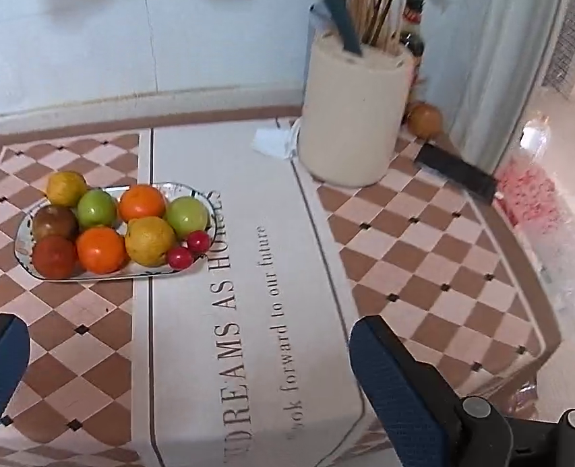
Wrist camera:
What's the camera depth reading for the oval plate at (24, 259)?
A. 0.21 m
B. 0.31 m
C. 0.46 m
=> C
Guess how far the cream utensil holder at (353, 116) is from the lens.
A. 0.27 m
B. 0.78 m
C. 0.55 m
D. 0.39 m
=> C
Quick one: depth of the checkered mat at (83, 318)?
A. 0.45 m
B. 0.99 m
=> A
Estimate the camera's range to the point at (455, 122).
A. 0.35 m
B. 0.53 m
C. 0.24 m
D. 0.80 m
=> D
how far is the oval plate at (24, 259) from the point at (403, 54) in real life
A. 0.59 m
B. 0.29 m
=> A
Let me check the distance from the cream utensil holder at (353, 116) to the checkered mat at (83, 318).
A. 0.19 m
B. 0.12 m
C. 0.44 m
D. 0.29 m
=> C
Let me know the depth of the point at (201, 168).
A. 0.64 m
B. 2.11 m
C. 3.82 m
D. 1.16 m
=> A
